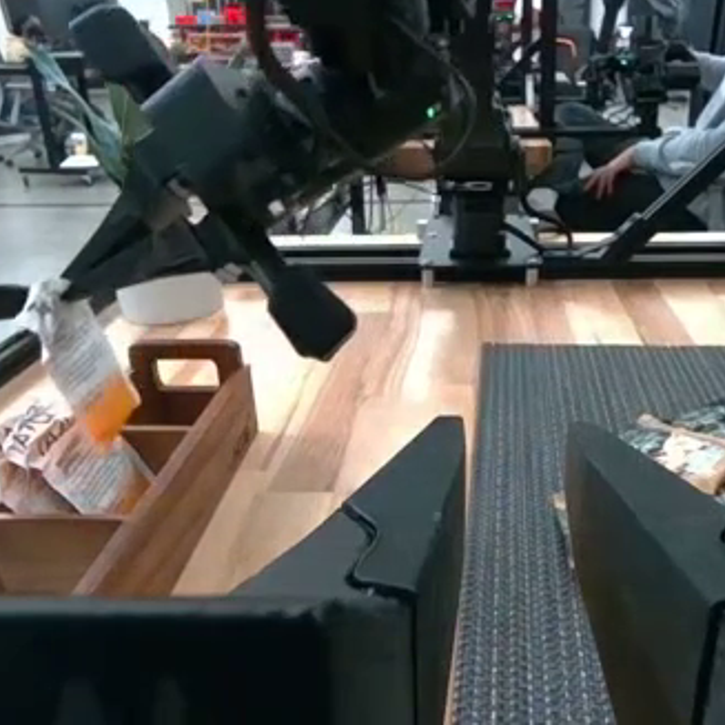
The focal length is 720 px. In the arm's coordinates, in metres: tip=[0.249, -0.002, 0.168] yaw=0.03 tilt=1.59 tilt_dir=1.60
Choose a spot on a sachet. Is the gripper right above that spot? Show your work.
Sachet: pixel (83, 380)
Spot straight below the gripper: below the picture
Error right in the picture ≈ -0.190 m
Error up in the picture ≈ 0.210 m
Picture right, in the arm's axes = (cos(yaw), sin(yaw)) = (cos(0.03), sin(0.03)) = (1.000, 0.030)
Picture up, in the arm's axes = (-sin(yaw), cos(yaw)) = (-0.030, 1.000)
Move = error right * picture right + error up * picture up = -0.190 * (1.000, 0.030) + 0.210 * (-0.030, 1.000) = (-0.196, 0.204) m
Target = tip + move = (0.249, -0.002) + (-0.196, 0.204) = (0.053, 0.202) m
Length of the move = sqrt((-0.196)^2 + 0.204^2) = 0.283 m
Lined up (within 0.02 m)? 0.283 >= 0.02, so no
